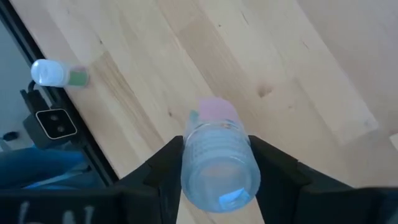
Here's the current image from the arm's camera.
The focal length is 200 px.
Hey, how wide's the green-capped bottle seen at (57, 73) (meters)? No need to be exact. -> 0.03 meters
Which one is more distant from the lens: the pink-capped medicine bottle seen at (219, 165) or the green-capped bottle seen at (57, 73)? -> The green-capped bottle
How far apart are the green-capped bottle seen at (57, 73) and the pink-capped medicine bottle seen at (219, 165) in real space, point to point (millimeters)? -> 260 millimeters
